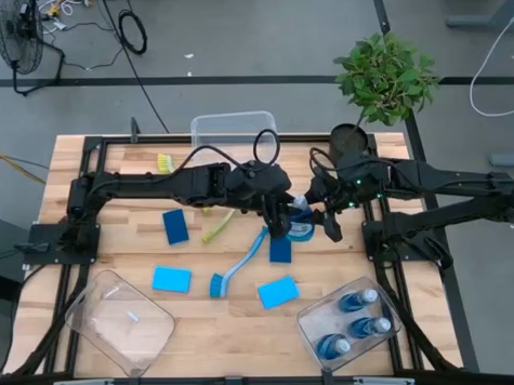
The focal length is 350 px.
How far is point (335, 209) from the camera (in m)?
0.757
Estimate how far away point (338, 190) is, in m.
0.729
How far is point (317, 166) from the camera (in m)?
0.806
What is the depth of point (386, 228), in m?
0.923
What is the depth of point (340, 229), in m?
0.738
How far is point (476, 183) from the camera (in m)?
0.666
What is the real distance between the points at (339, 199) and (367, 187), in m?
0.066
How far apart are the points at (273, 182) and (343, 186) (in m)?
0.164
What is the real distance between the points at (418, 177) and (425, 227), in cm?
26.5
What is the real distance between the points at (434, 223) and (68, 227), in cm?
88.6
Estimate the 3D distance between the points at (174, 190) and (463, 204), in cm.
65.8
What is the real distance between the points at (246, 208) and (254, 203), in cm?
2.0
